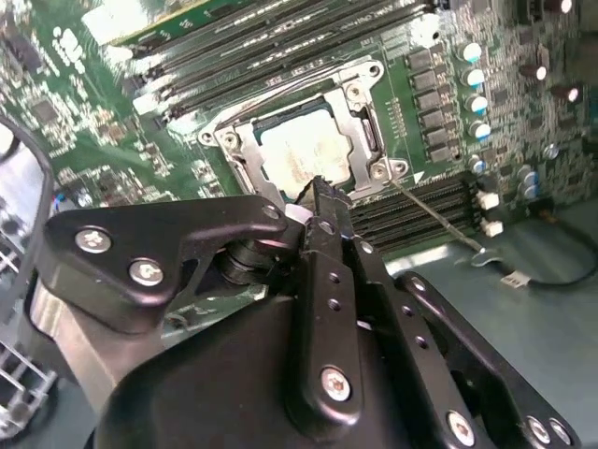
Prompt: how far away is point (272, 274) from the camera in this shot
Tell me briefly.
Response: 11.3 cm or so.

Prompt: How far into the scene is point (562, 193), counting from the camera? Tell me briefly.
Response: I'd say 22.0 cm.

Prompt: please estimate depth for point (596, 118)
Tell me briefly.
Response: Around 19.6 cm.

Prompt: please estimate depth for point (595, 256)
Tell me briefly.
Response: It's roughly 18.9 cm from the lens.

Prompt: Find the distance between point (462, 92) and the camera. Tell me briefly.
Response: 18.9 cm from the camera.

